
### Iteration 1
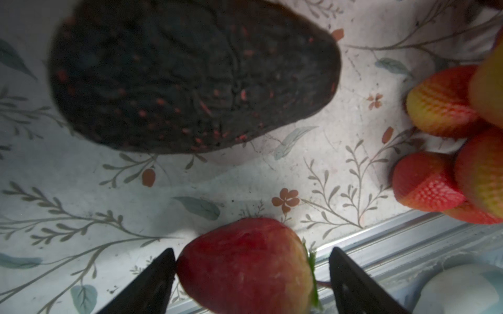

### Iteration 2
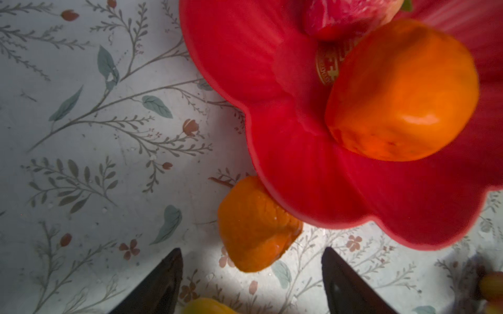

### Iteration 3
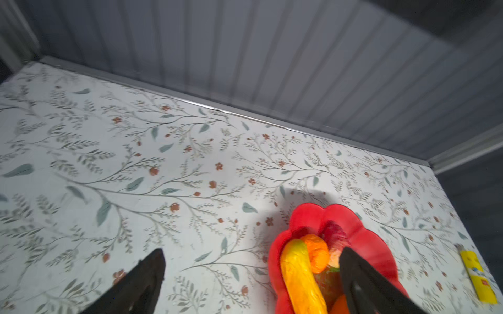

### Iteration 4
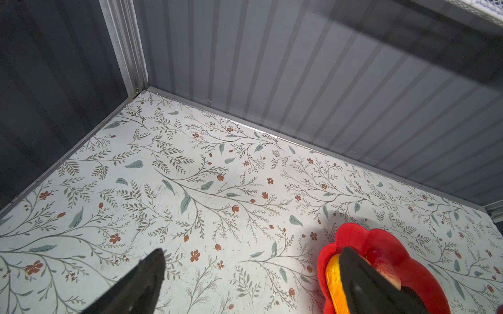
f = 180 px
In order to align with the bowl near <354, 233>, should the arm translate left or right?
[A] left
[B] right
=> [B] right
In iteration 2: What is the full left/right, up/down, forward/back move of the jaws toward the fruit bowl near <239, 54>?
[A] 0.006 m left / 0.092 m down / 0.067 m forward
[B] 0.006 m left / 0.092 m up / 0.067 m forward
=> [B] 0.006 m left / 0.092 m up / 0.067 m forward
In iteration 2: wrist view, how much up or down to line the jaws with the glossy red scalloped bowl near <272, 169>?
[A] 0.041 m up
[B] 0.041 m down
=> [A] 0.041 m up
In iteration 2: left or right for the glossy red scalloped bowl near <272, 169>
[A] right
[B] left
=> [A] right
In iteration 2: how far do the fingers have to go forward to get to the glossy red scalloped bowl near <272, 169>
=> 0.018 m
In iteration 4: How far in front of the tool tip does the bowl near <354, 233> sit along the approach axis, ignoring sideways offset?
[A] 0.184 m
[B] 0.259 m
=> [A] 0.184 m
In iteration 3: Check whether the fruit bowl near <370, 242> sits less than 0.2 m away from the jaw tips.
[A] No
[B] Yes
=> [A] No
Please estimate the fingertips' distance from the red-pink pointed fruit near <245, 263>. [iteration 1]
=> 0.009 m
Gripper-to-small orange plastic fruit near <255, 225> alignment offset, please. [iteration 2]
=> 0.003 m right / 0.019 m up
